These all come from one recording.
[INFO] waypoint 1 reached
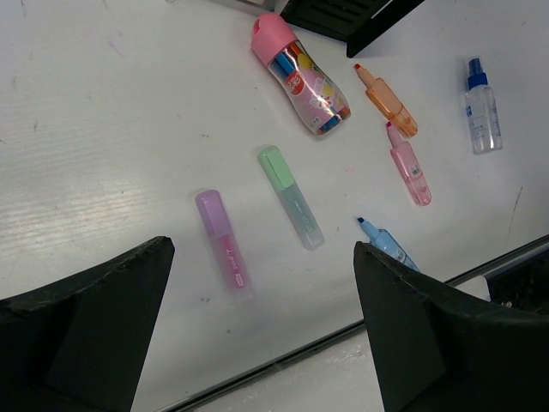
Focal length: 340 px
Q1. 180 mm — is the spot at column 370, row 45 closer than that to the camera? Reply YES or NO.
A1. NO

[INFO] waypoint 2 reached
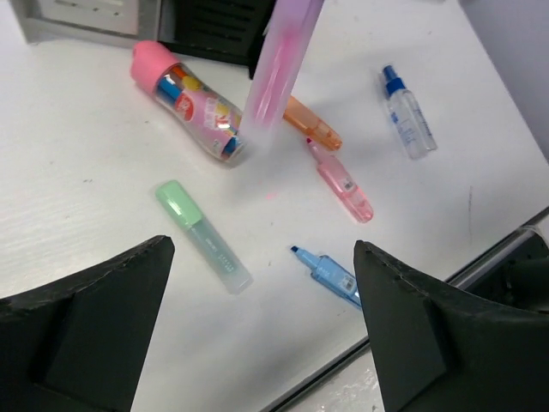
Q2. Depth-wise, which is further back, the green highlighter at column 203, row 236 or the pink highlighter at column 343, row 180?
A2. pink highlighter

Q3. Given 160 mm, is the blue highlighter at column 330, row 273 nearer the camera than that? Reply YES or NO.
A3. NO

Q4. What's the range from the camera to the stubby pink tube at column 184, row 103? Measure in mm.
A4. 300

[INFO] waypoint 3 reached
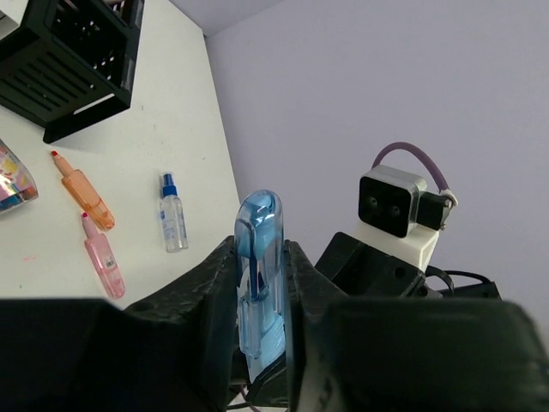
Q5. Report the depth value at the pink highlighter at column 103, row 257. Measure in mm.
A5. 414

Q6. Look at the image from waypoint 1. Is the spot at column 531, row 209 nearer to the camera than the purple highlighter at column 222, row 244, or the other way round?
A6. purple highlighter at column 222, row 244

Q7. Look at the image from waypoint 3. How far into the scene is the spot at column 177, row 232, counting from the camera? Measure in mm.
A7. 541

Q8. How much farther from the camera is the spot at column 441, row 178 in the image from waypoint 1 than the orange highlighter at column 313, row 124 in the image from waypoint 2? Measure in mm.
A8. 67

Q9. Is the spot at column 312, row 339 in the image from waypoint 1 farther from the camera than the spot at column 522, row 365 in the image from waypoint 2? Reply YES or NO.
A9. YES

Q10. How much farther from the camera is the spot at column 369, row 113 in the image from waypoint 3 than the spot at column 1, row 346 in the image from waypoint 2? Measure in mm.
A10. 697

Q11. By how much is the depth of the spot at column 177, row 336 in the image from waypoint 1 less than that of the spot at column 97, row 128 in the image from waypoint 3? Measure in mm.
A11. 150

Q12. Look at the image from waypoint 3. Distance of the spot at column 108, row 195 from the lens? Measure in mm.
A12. 458

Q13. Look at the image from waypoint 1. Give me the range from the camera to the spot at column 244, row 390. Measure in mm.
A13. 334

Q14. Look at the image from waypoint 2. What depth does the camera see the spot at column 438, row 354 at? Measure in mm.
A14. 72

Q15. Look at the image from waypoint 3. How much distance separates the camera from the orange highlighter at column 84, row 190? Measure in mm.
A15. 408

